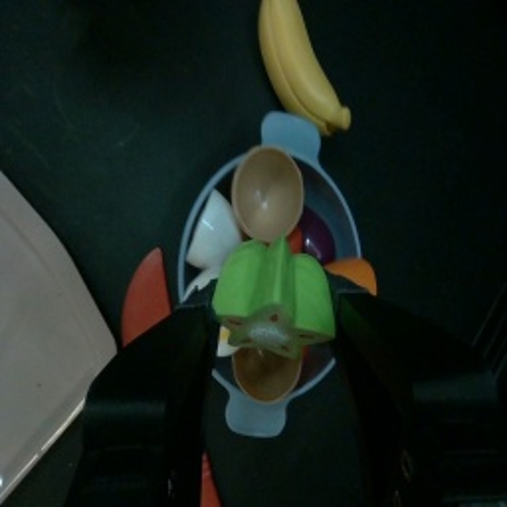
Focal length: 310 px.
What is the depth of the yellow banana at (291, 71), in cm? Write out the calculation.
Physical size ~ 5.0 cm
Edges: (270, 82), (316, 59)
Apparent size = sqrt((316 - 270)**2 + (82 - 59)**2) = 51 px
Depth = focal length * physical size / apparent size = 310 * 5.0 / 51 = 30.4 cm
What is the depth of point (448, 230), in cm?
37.7
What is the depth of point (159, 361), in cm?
8.1
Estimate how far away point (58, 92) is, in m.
0.301
